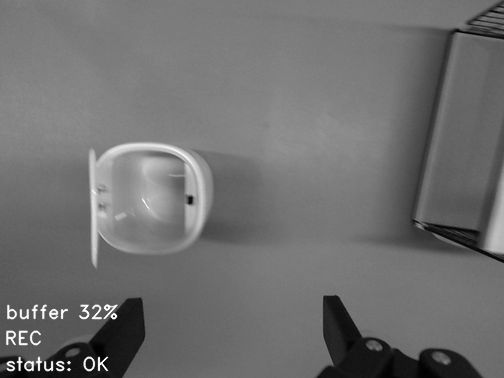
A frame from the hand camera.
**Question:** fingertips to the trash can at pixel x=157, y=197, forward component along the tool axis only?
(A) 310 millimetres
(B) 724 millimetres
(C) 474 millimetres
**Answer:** (A)

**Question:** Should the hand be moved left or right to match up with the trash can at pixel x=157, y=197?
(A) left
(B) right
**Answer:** (A)

